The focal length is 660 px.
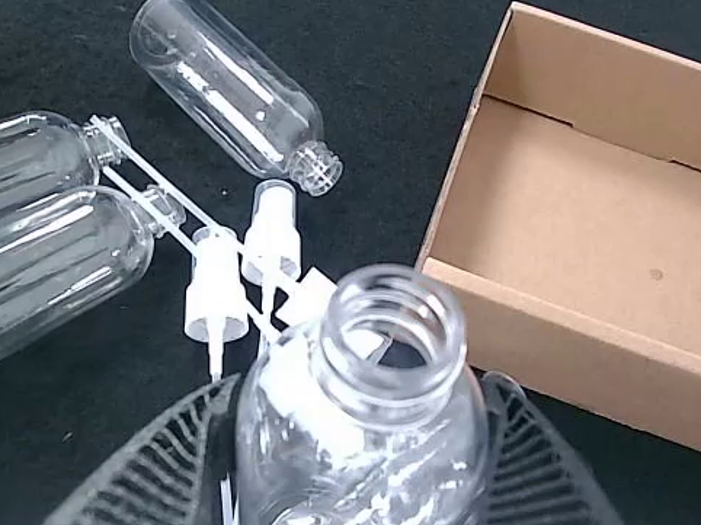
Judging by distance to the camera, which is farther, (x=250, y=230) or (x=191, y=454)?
(x=250, y=230)

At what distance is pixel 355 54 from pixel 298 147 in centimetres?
7.6

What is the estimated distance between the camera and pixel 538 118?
31.2 centimetres

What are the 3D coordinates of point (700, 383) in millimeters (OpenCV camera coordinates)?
(108, 37, 206)

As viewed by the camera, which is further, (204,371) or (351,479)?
(204,371)

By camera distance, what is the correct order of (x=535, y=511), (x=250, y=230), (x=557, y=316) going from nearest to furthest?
(x=535, y=511) → (x=557, y=316) → (x=250, y=230)

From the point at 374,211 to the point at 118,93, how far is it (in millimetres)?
124

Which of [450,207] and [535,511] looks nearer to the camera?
[535,511]

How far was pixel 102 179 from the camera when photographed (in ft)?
0.87

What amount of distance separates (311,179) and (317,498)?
0.575 ft

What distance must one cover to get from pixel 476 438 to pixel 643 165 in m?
0.24

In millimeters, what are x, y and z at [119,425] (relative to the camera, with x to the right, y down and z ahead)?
(-79, 56, 224)

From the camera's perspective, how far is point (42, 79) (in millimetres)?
289

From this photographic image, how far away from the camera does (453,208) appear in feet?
0.93

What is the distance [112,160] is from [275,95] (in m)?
0.07

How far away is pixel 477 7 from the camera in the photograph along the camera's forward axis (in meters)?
0.34

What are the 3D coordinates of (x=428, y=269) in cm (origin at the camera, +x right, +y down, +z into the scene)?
(2.4, 0.2, 20.7)

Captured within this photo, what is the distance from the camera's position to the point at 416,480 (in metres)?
0.10

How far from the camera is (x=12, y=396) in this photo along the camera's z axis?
225 mm

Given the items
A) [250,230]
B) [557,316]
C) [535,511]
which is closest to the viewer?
[535,511]

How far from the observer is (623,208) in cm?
29.3

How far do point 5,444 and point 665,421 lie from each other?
226mm

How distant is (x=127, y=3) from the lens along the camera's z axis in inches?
12.38
